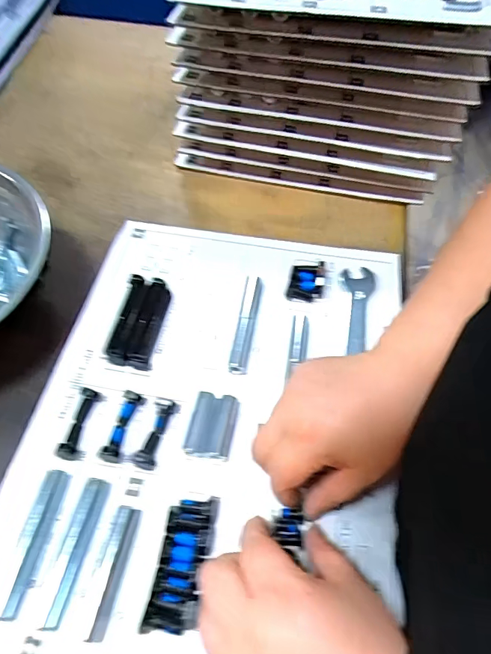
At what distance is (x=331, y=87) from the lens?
15.90 inches

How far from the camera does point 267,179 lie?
496mm

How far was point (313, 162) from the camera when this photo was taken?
467 millimetres

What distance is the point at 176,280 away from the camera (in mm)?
410

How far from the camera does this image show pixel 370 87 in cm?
39.5

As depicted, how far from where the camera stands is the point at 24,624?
26.2 centimetres

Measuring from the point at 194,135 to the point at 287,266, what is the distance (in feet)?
0.616

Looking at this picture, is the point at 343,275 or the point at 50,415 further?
the point at 343,275

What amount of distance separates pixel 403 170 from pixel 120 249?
30.1 cm

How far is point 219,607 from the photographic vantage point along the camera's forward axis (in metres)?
0.220

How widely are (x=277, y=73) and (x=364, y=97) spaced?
8.5 cm

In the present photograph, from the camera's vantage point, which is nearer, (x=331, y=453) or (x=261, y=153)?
(x=331, y=453)

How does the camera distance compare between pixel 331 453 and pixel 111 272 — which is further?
pixel 111 272

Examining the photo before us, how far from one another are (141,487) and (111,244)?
246mm

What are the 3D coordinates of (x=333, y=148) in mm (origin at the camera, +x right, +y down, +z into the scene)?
(92, -186, 452)

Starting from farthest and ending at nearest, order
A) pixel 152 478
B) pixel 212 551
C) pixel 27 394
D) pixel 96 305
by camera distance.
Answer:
1. pixel 96 305
2. pixel 27 394
3. pixel 152 478
4. pixel 212 551

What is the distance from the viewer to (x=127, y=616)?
26.5 cm

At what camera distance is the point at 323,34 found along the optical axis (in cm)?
36.4

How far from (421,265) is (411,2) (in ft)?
3.600

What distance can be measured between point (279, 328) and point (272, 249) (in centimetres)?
9.4

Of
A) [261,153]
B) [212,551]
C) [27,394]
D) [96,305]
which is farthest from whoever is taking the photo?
[261,153]

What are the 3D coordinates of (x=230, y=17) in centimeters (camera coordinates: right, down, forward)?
(-1.2, -26.2, 36.7)

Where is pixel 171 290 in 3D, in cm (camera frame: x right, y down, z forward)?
(-6.8, -3.4, 40.1)
